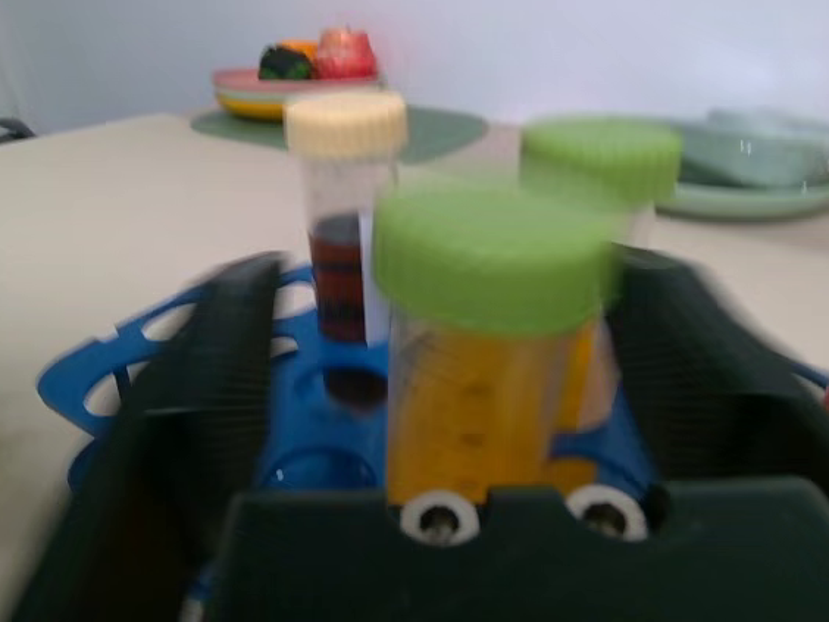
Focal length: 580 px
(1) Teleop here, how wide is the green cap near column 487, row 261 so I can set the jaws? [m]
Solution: 0.035
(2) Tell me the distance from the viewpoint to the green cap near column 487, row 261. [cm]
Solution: 7.8
